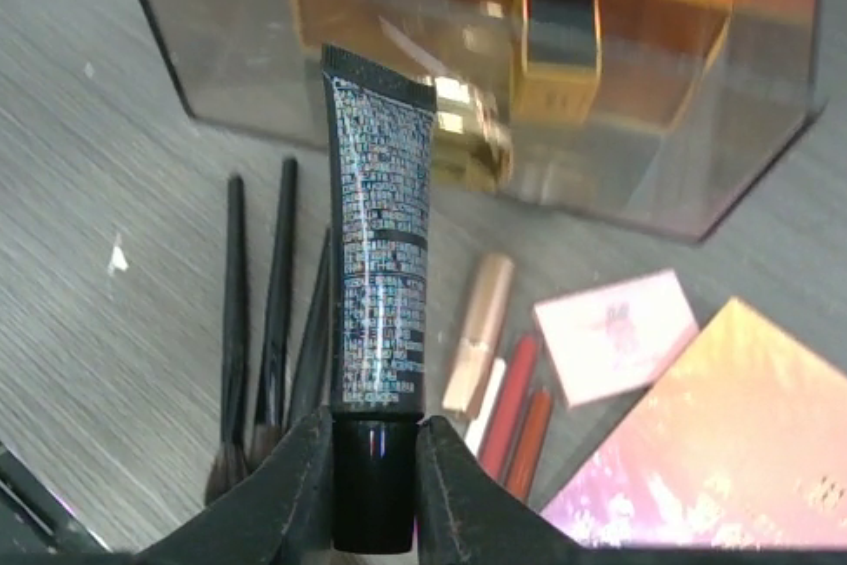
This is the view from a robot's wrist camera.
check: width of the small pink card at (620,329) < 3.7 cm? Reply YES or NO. NO
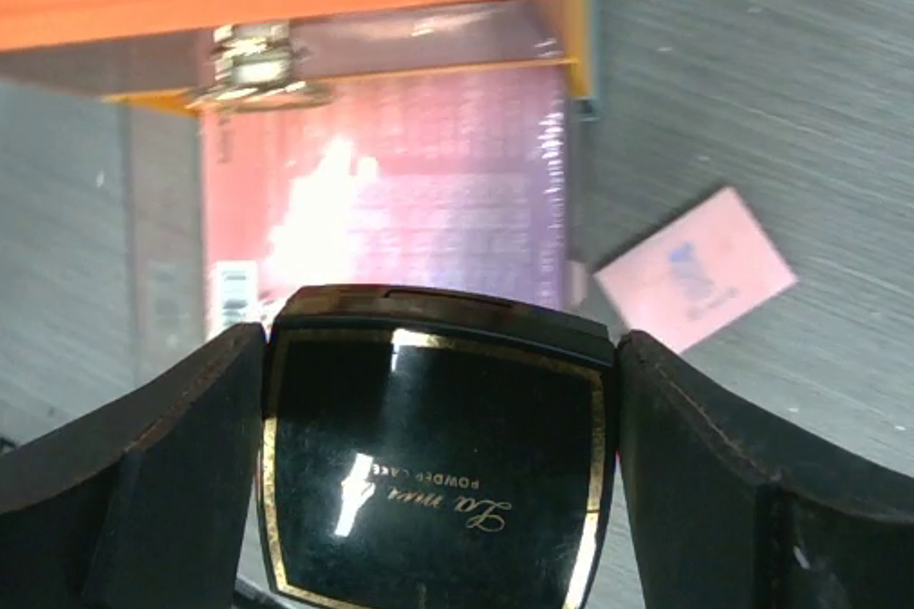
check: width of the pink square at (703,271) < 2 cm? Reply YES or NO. NO
